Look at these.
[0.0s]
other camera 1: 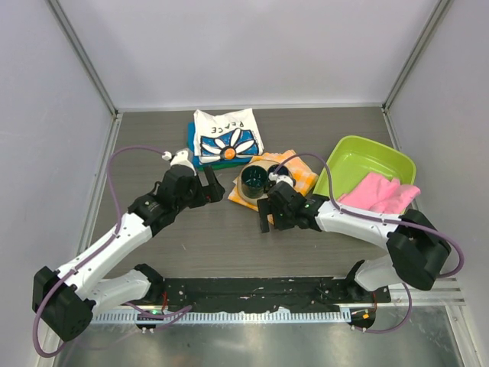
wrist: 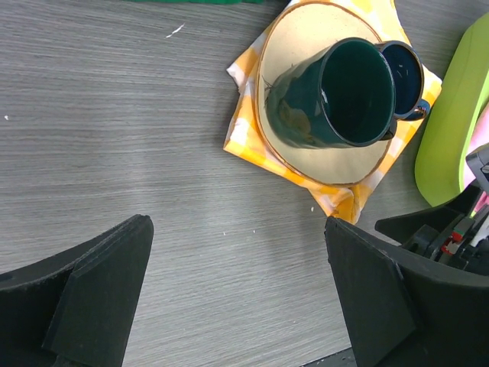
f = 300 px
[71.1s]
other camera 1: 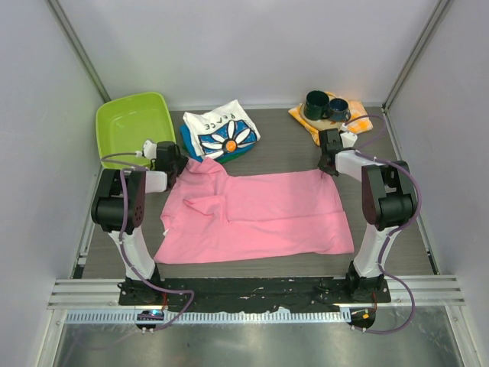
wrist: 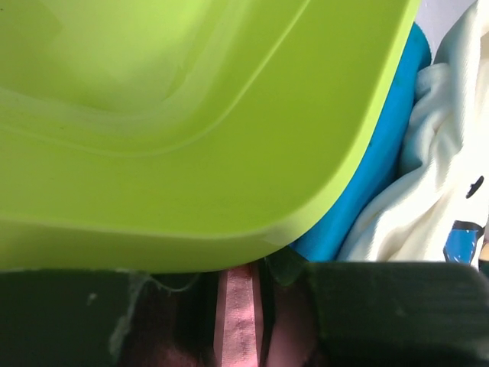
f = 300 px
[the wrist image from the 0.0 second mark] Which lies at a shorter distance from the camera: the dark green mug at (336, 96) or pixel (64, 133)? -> Pixel (64, 133), it seems.
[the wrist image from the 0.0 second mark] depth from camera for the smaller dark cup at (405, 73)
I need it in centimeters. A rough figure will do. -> The depth is 32 cm.
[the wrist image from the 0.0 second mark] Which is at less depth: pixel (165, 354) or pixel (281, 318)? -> Pretty sure it's pixel (165, 354).
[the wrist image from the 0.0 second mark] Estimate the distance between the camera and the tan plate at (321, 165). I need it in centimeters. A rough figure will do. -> It's 33 cm away.
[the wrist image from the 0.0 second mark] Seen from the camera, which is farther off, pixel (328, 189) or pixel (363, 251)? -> That's pixel (328, 189).
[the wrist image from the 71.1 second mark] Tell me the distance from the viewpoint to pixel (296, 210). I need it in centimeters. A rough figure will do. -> 9 cm from the camera.
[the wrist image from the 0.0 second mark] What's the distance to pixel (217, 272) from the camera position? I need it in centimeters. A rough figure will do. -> Close to 31 cm.
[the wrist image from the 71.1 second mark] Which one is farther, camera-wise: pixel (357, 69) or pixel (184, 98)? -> Pixel (184, 98) lies farther out.
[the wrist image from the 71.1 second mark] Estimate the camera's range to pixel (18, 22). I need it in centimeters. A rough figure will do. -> Pixel (18, 22) sits about 10 cm away.
